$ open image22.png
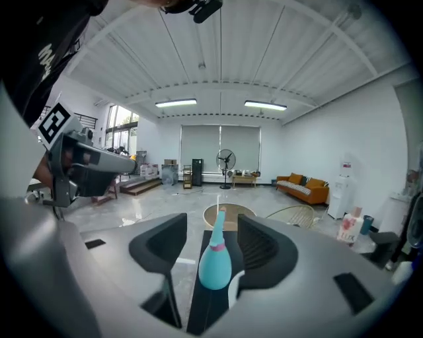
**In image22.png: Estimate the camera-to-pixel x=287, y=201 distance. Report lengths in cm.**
About 224 centimetres.

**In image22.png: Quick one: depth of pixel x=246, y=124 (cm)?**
About 380 centimetres.

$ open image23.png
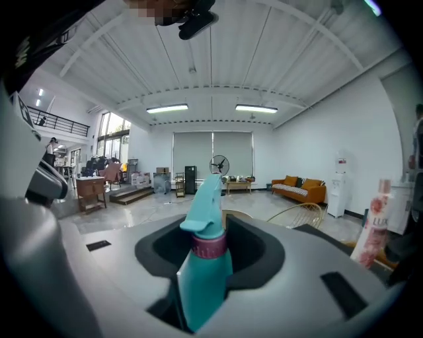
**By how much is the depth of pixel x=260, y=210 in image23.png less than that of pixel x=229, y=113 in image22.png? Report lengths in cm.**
153 centimetres.

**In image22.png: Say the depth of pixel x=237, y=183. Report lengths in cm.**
About 409 centimetres.

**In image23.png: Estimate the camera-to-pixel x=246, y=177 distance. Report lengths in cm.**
About 396 centimetres.

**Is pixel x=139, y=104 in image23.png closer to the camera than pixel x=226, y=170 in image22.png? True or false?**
True.

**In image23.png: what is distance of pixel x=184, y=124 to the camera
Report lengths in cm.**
About 396 centimetres.

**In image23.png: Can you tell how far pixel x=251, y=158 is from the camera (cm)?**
About 400 centimetres.

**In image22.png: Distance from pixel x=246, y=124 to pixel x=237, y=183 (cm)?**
About 248 centimetres.

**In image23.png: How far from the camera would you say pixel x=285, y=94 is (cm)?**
About 186 centimetres.

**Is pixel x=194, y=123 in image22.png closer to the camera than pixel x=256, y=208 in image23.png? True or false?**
False.

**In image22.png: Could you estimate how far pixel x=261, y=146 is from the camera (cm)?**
About 380 centimetres.

